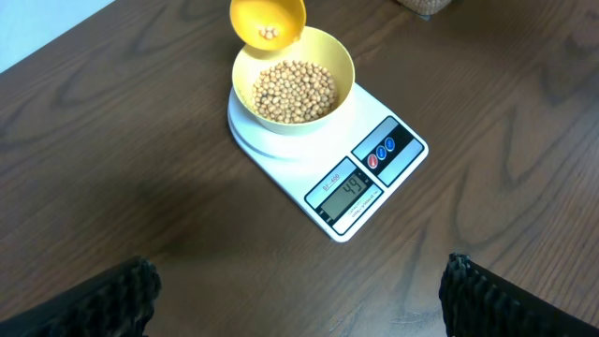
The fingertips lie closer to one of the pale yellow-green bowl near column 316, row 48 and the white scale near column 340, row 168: the white scale.
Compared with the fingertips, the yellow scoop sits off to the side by 4cm left.
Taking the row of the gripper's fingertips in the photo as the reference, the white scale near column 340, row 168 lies above it.
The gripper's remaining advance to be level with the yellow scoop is 23cm.
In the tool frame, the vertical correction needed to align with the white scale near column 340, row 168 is 7cm down.
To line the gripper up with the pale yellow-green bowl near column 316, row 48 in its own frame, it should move 2cm right and 5cm up.
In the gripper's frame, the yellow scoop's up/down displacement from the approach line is 8cm up.
